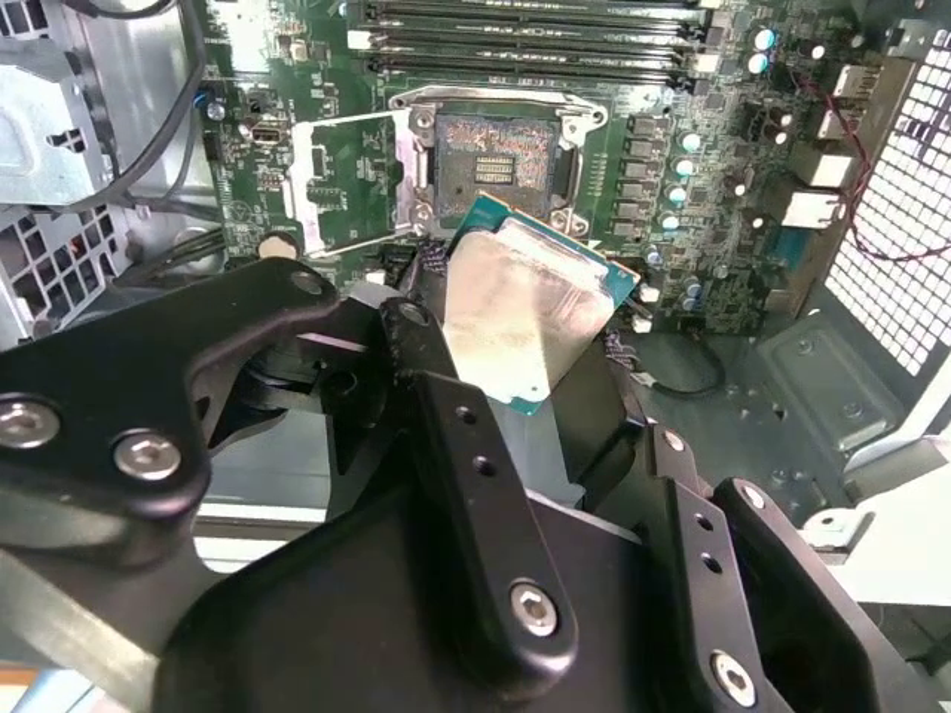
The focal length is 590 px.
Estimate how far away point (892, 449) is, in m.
0.22
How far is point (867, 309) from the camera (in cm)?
25.5
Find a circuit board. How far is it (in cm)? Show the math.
Pixel: (639, 125)
Endpoints: (213, 167), (788, 167)
Span in pixels = 788 - 213 = 575 px
True span ≈ 28.5 cm
Depth = focal length * true span / span in pixels = 590 * 28.5 / 575 = 29.2 cm
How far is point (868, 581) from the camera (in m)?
0.24
